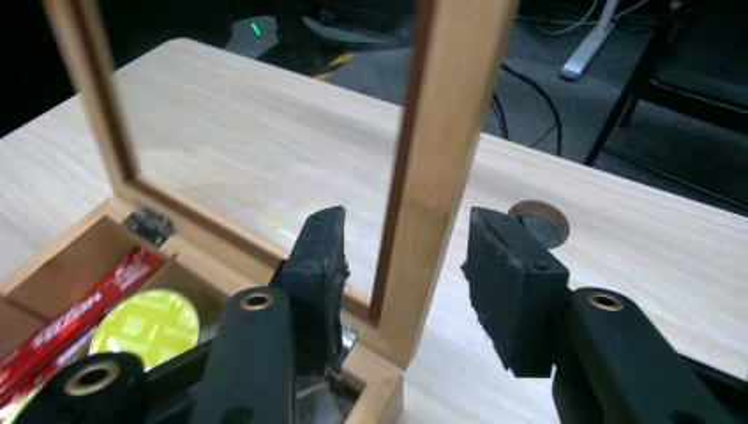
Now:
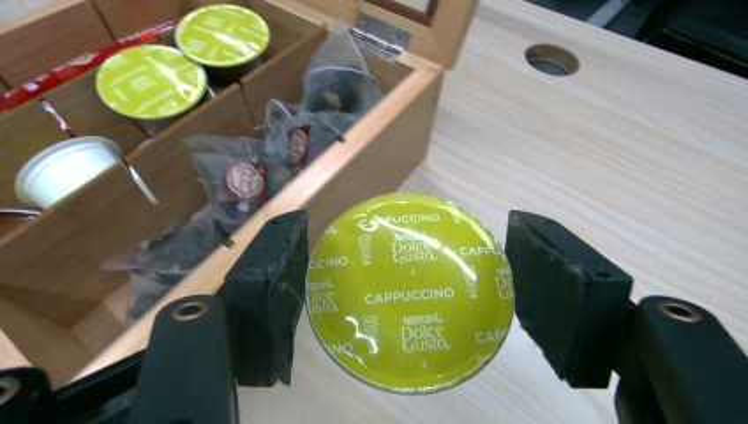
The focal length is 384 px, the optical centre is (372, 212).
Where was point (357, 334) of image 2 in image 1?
out of view
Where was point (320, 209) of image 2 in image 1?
out of view
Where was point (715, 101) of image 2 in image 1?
[732, 263]
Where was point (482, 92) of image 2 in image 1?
[463, 288]
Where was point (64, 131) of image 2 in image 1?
out of view
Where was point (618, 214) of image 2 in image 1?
out of view
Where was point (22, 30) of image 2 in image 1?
out of view
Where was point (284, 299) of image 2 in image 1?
on the gripper
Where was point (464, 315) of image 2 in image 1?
out of view
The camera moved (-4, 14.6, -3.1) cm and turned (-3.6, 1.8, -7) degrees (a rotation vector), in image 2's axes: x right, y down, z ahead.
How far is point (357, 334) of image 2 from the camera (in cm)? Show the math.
In image 1: out of view, so can't triangulate
Depth: about 8.5 cm
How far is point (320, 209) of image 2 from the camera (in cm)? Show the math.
In image 1: out of view, so can't triangulate
Depth: about 17.6 cm
